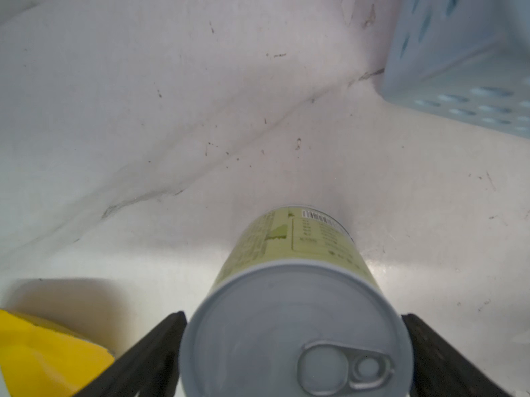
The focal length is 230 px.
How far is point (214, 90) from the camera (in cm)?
11.2
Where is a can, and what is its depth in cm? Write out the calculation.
Location: (297, 333)
Edge pixels: (200, 304), (389, 304)
Apparent size = 389 - 200 = 189 px
Physical size: about 5.7 cm
Depth = focal length * physical size / apparent size = 230 * 5.7 / 189 = 6.9 cm
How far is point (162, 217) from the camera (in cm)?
12.6
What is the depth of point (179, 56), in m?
0.108
